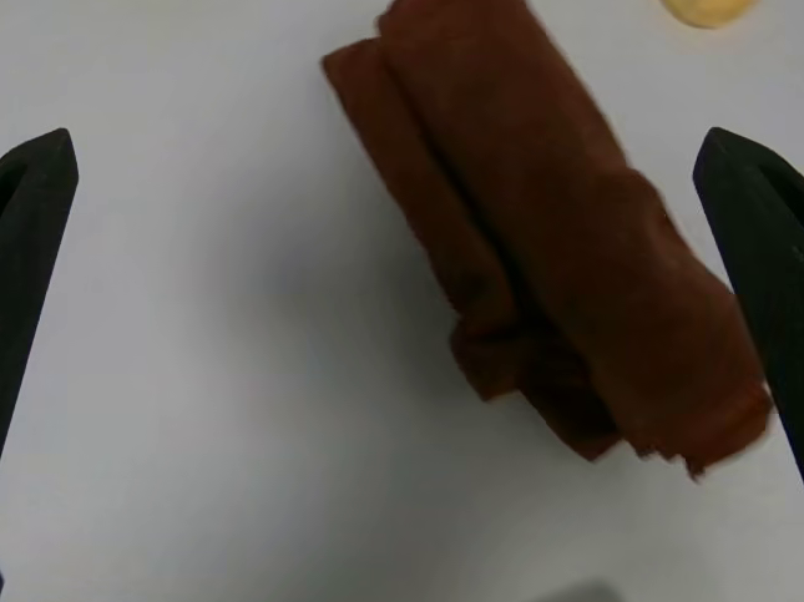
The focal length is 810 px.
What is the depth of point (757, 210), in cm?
10.8
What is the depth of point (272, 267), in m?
0.308
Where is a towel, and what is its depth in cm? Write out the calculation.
Position in the image: (549, 217)
Edges: (380, 16), (696, 477)
Apparent size = √((696 − 380)² + (477 − 16)²) = 559 px
Actual size ≈ 19.9 cm
Distance from the camera = focal length × actual size ÷ apparent size = 810 × 19.9 ÷ 559 = 28.8 cm
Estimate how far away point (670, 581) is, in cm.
28.3
